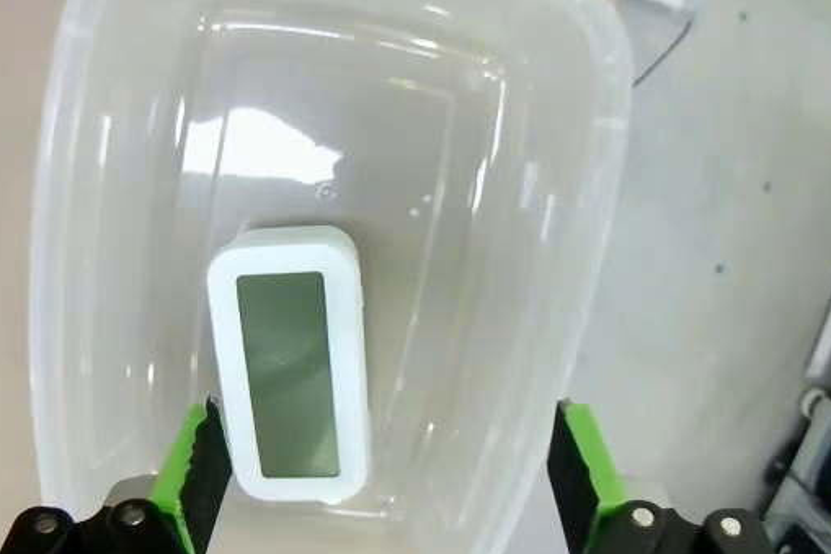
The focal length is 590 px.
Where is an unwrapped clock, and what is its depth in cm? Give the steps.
Pixel: (286, 361)
Edges: (219, 370), (364, 361)
Apparent size = √((364 − 219)² + (370 − 361)²) = 145 px
Actual size ≈ 6.5 cm
Depth = focal length × actual size ÷ apparent size = 590 × 6.5 ÷ 145 = 26.4 cm
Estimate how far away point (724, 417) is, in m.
1.280
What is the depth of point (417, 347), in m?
0.320
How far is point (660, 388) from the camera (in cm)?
125.5
